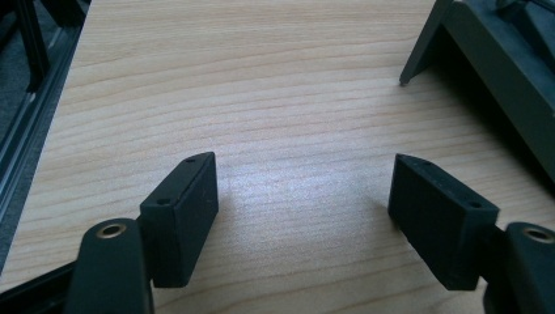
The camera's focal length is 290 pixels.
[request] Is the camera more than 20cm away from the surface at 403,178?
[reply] No.
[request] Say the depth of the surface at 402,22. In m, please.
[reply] 0.165
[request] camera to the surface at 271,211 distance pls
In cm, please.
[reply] 11.1
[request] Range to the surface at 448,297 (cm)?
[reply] 9.4
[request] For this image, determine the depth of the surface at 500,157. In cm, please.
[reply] 12.3
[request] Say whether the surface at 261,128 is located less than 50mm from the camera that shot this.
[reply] No.
